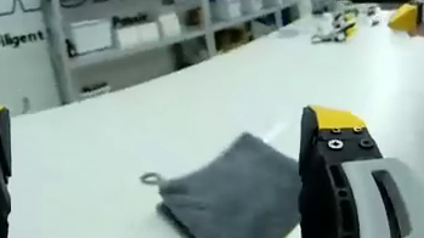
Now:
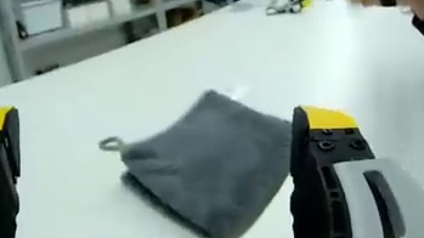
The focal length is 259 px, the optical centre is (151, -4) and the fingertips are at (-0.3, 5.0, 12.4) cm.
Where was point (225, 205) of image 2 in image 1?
out of view
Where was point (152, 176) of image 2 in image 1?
[184, 209]
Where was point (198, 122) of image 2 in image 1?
[234, 161]
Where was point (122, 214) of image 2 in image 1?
out of view
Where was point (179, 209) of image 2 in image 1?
out of view
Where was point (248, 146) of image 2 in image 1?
[271, 189]
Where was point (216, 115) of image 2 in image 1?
[251, 156]
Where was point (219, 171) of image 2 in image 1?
[242, 210]
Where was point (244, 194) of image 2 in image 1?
[261, 233]
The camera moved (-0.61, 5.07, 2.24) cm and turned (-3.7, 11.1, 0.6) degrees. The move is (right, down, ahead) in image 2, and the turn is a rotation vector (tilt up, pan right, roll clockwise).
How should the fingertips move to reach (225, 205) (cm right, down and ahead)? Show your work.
Match in image 1: out of view, so can't triangulate
Depth by eye ~ 17.7 cm
Right of the camera ~ 7.0 cm
Down from the camera ~ 19.8 cm
From the fingertips = (right, down, depth) - fingertips = (7.0, 19.8, 17.7) - (-0.3, 5.0, 12.4) = (7.3, 14.8, 5.3) cm
If I closed now, would that point be between the fingertips? no
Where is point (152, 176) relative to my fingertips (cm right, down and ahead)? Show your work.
Match in image 1: (184, 209)
Lens distortion: too large to triangulate
Depth by eye ~ 23.4 cm
Right of the camera ~ 0.1 cm
Down from the camera ~ 19.7 cm
From the fingertips = (right, down, depth) - fingertips = (0.1, 19.7, 23.4) - (-0.3, 5.0, 12.4) = (0.4, 14.7, 11.0) cm
If I closed now, would that point be between the fingertips? no
